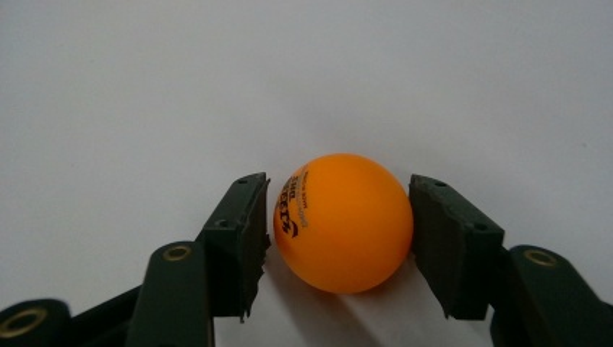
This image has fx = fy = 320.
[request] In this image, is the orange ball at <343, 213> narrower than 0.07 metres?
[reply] Yes.
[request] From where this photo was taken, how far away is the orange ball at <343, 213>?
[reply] Depth: 0.070 metres.
